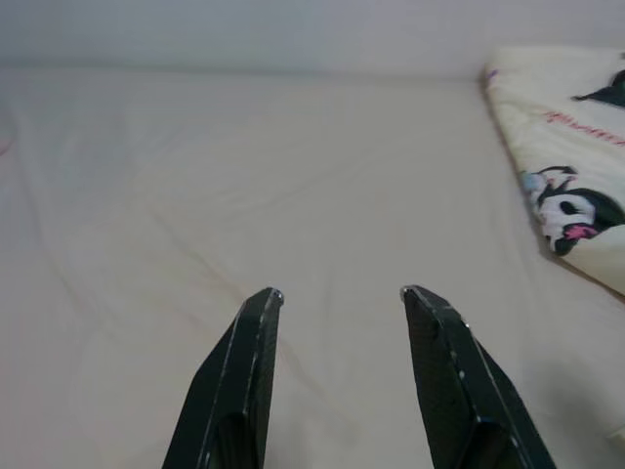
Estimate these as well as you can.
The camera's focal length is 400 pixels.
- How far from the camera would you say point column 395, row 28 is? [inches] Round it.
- About 33 inches.
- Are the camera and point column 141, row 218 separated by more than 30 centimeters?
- yes
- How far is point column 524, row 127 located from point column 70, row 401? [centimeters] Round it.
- About 78 centimeters, straight-line.
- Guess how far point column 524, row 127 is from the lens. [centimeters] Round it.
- About 70 centimeters from the camera.
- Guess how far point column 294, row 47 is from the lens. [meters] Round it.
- About 0.88 meters.
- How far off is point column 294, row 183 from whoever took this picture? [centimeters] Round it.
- 65 centimeters from the camera.
